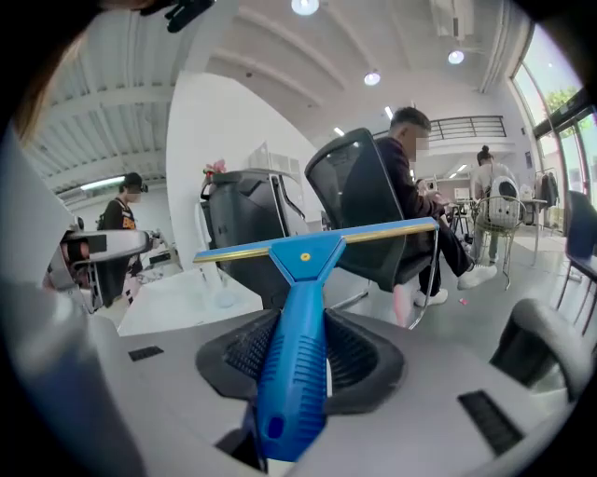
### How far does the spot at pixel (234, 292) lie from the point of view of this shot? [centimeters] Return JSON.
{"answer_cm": 44.8}

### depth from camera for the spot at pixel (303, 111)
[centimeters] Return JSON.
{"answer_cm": 481.2}

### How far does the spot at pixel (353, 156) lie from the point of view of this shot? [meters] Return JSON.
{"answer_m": 0.443}

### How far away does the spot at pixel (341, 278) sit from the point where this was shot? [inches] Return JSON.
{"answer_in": 60.0}

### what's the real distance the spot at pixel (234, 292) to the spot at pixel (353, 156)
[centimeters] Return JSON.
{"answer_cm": 63.2}

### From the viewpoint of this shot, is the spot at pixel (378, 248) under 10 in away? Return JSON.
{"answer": false}

